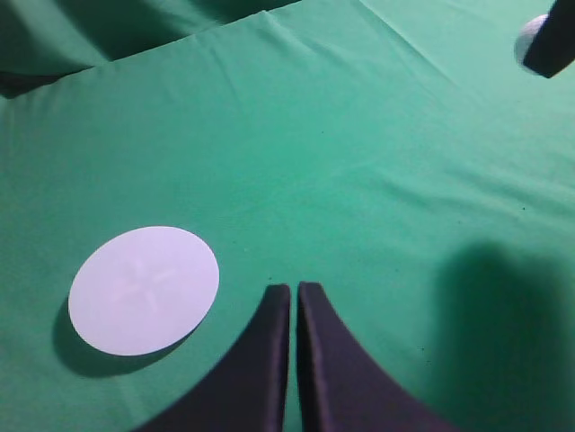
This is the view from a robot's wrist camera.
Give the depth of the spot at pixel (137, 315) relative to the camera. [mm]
345 millimeters
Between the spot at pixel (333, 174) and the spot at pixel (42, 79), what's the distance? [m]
0.458 meters
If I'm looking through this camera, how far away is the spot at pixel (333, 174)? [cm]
42.2 centimeters
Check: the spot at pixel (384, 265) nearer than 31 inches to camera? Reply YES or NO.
YES
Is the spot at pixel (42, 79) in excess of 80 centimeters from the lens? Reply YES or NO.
NO
